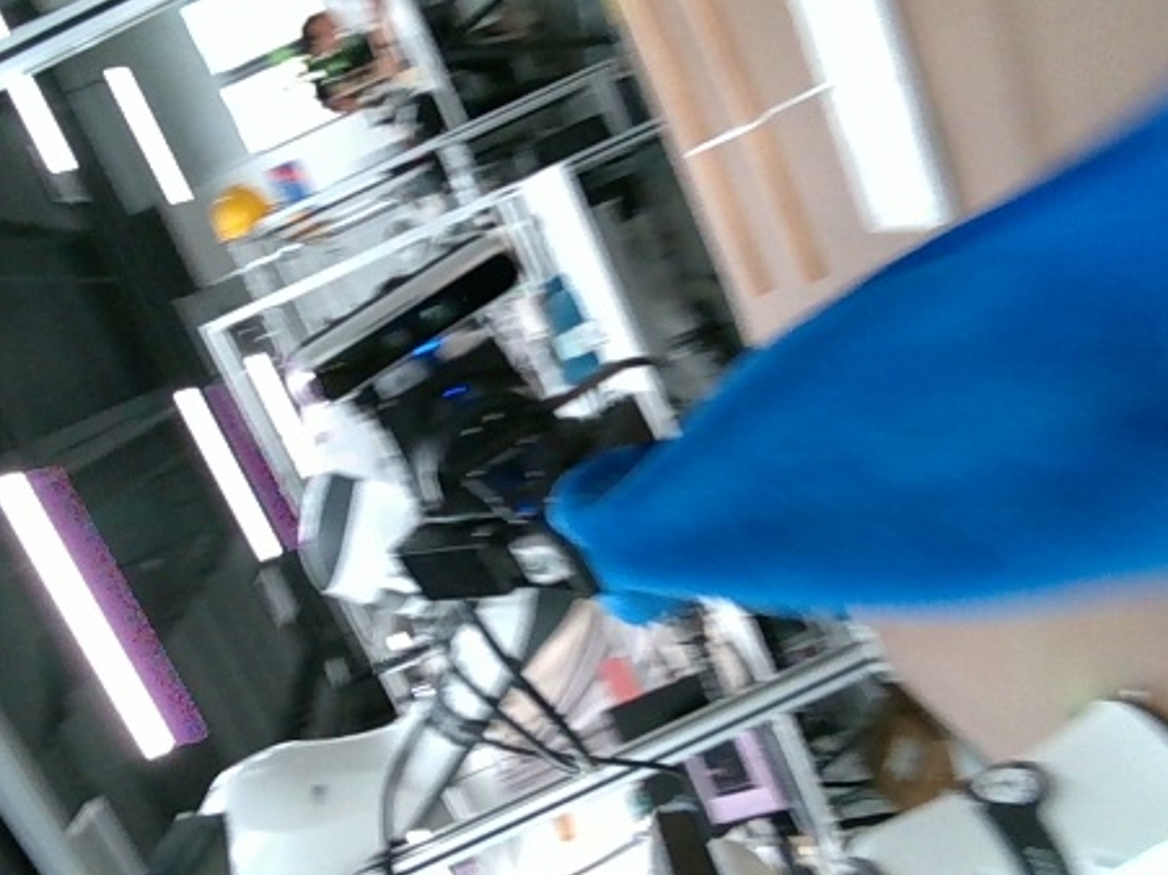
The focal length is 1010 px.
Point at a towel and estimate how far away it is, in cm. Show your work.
Position in the image: (1016, 433)
Edges: (921, 248), (1116, 578)
Size in the image = √((1116 − 921)² + (578 − 248)²) = 383 px
Physical size ≈ 9.8 cm
Distance from the camera = focal length × physical size ÷ size in the image = 1010 × 9.8 ÷ 383 = 25.8 cm
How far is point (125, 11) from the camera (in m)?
1.098
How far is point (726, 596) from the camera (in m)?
0.304
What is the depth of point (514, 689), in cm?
50.2
